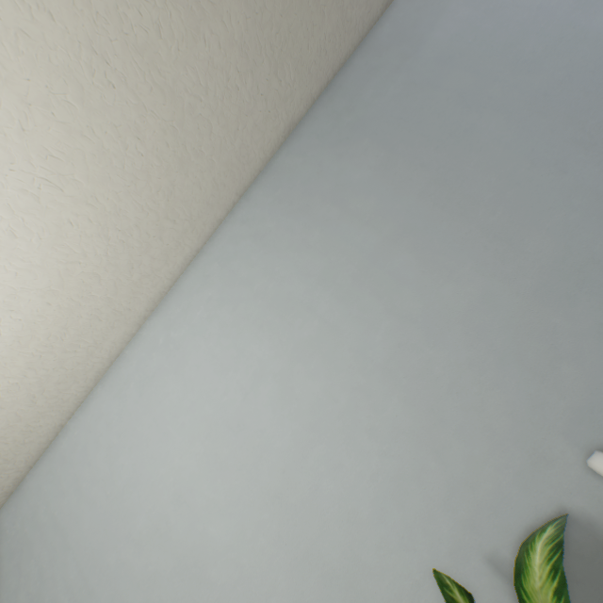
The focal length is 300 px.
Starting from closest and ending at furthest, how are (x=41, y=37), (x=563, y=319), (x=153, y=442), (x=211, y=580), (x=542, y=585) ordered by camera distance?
1. (x=41, y=37)
2. (x=542, y=585)
3. (x=563, y=319)
4. (x=211, y=580)
5. (x=153, y=442)

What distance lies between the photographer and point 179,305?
1.54m

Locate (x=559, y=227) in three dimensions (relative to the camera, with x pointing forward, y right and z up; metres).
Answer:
(1.08, 0.92, 0.27)

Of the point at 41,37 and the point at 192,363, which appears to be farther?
the point at 192,363

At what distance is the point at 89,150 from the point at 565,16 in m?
1.86

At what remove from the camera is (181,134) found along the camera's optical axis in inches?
44.0

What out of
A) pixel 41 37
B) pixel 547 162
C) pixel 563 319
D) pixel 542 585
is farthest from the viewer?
pixel 547 162

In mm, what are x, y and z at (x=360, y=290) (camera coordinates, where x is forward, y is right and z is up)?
(1266, 247, 45)

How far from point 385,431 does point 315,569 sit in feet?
1.90

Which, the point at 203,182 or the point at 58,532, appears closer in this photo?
the point at 203,182

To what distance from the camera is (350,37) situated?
142 cm

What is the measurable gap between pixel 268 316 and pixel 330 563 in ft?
3.20

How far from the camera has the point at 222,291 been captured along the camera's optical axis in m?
1.48

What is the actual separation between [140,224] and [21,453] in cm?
136

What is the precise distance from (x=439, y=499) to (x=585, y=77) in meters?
1.65

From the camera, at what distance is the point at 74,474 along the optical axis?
1561 mm

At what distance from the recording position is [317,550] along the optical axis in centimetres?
114

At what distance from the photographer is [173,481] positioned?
1.38 m

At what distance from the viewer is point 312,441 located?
1.22 meters

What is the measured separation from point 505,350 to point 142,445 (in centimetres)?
163

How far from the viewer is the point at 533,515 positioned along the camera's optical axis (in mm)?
962

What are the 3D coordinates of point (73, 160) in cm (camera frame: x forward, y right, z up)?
(93, -70, 43)
